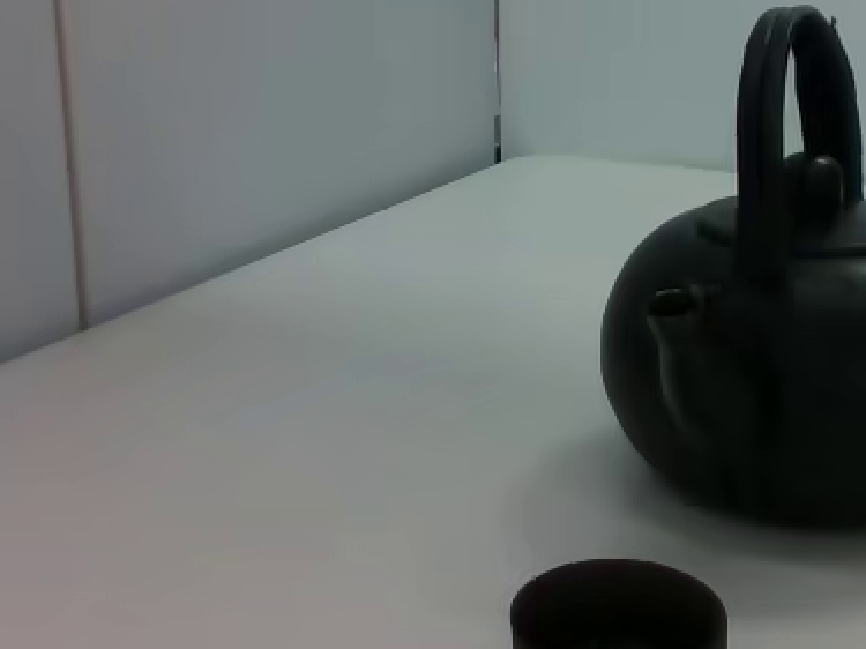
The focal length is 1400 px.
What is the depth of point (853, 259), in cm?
41.4
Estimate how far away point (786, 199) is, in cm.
41.0
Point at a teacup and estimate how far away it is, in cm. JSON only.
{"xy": [617, 638], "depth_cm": 36.1}
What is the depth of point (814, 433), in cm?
39.9
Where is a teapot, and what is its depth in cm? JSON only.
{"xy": [814, 354], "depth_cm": 39.8}
